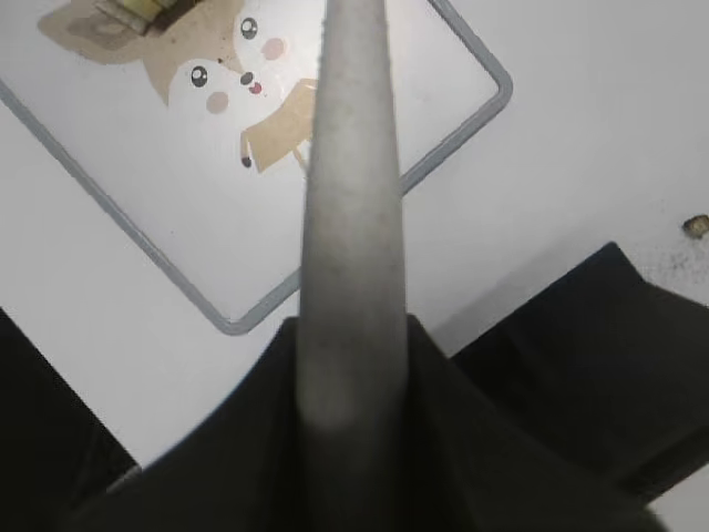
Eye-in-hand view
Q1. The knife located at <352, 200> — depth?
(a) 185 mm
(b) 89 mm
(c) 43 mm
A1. (b)

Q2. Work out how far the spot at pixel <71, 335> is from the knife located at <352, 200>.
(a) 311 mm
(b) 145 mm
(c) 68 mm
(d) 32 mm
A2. (a)

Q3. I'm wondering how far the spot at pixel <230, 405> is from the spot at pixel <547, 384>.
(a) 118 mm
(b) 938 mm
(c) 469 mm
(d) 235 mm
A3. (d)

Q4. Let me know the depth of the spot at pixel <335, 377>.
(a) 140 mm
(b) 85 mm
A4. (b)

